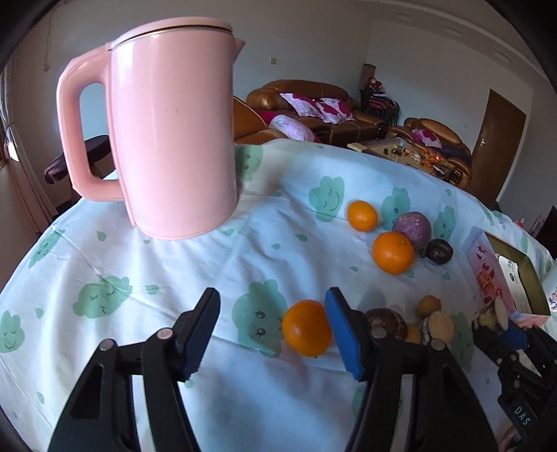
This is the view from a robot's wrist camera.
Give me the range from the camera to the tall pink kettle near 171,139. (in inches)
5.8 in, roughly.
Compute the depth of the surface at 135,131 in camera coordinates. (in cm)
Somewhere near 13.2 cm.
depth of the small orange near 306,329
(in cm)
Somewhere near 12.5 cm.
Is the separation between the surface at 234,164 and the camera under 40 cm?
yep
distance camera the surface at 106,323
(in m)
I'd say 0.128 m.
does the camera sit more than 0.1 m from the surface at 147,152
yep
